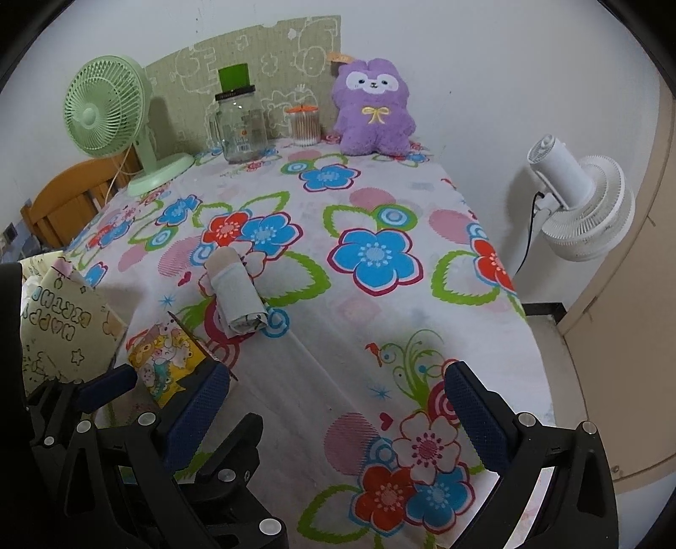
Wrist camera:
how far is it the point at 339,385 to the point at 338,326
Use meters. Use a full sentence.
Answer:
The 3D distance between the point at 339,385 and the point at 338,326 comes to 0.043 meters.
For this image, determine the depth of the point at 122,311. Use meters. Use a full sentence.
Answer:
Measured from the camera, the point at 122,311 is 0.193 meters away.
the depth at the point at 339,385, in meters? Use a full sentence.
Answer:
From the viewpoint of this photo, the point at 339,385 is 0.149 meters away.
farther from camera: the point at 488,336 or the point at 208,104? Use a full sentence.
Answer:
Measured from the camera, the farther of the point at 488,336 and the point at 208,104 is the point at 208,104.
